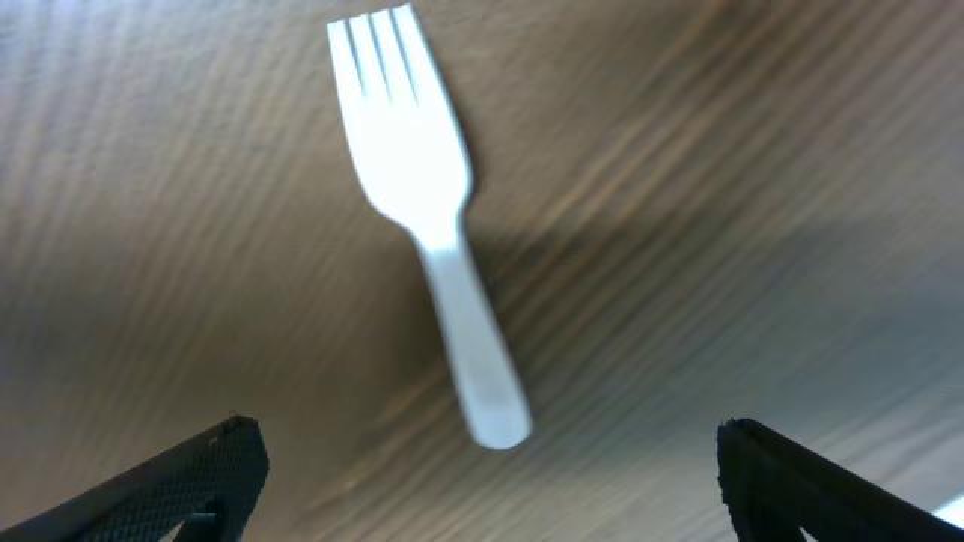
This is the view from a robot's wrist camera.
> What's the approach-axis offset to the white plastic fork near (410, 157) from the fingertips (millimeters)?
around 60 millimeters
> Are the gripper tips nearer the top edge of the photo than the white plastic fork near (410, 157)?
no
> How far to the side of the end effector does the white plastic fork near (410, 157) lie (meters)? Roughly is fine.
left: 0.02 meters
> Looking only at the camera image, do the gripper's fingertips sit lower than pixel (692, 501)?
no
